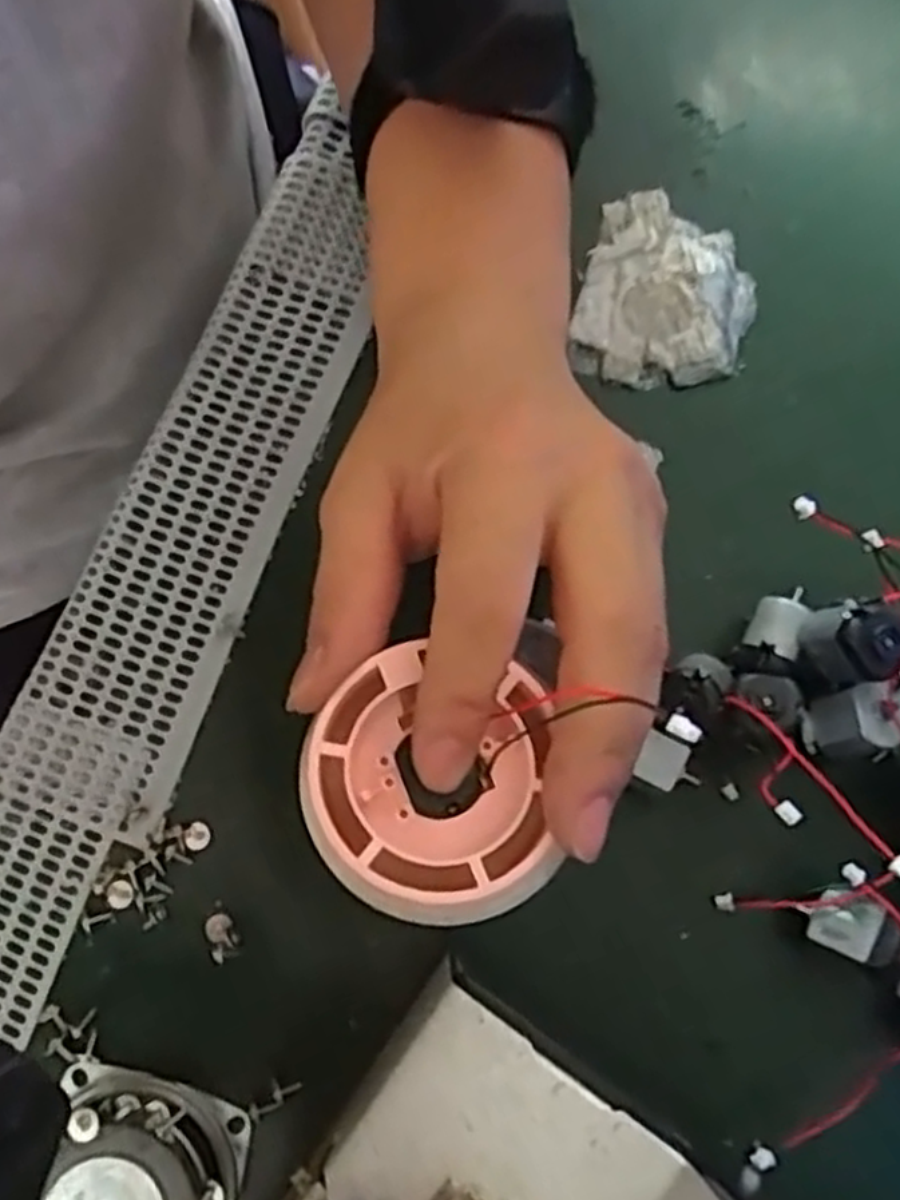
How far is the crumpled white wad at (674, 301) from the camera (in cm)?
31.7
